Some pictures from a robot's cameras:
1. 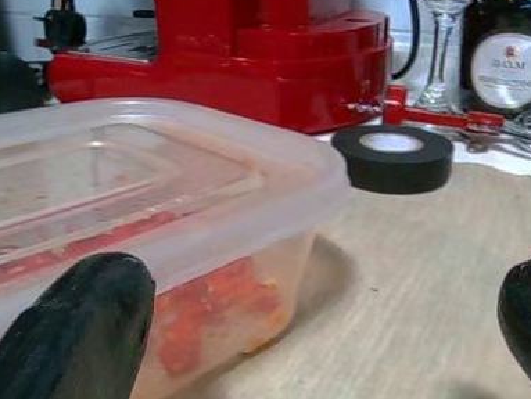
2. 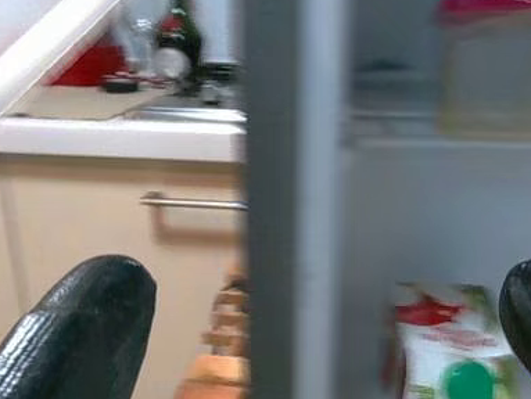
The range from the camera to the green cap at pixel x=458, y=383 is 32.4 centimeters.
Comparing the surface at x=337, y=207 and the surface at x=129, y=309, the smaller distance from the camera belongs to the surface at x=129, y=309.
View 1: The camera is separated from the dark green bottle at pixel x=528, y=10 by 38.2 centimeters.
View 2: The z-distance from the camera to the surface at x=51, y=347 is 6.8 centimeters.
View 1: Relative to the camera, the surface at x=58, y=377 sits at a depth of 6.2 centimeters.
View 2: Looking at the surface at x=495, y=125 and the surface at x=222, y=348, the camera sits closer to the surface at x=495, y=125.
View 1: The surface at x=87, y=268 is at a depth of 8.6 centimeters.
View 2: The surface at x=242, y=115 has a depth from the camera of 22.4 centimeters.
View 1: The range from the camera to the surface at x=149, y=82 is 42.3 centimeters.
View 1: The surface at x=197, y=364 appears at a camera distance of 16.3 centimeters.
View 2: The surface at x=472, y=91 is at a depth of 31.6 centimeters.
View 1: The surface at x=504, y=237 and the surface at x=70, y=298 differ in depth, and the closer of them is the surface at x=70, y=298.
